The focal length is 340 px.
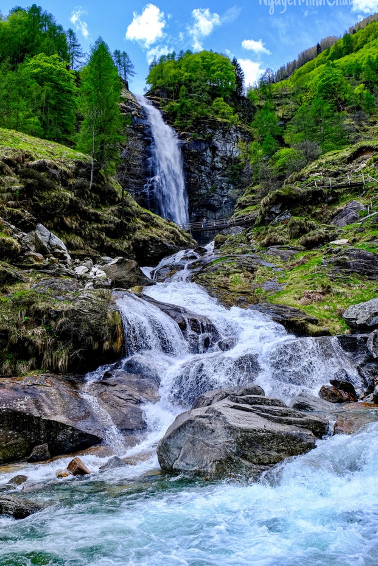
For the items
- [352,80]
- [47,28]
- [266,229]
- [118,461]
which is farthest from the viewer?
[352,80]

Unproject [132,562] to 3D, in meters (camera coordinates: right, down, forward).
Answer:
(-0.65, 3.20, 3.93)

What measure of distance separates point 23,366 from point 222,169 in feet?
150

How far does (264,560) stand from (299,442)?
3.09 m

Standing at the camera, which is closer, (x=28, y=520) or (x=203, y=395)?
(x=28, y=520)

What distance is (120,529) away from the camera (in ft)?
15.4

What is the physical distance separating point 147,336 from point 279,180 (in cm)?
3433

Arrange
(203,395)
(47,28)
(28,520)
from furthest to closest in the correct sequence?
(47,28) > (203,395) > (28,520)

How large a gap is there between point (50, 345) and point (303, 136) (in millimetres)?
42604

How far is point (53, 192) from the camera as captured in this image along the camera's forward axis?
71.9 ft

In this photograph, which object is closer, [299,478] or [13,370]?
[299,478]

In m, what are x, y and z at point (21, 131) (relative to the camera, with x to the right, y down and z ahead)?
(-13.83, -12.55, 27.59)

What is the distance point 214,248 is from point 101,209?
36.5 ft

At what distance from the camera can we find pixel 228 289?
2038 centimetres

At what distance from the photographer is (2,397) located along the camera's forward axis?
807 cm

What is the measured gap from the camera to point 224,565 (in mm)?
3825

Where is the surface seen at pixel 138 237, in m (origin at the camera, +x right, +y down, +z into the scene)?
(-3.96, -3.61, 26.33)

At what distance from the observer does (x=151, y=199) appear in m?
41.1

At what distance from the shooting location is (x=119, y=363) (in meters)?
12.3

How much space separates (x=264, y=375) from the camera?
12260 mm

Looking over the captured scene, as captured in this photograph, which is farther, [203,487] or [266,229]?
[266,229]

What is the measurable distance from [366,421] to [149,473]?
508cm

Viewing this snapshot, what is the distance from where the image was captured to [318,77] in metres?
52.9
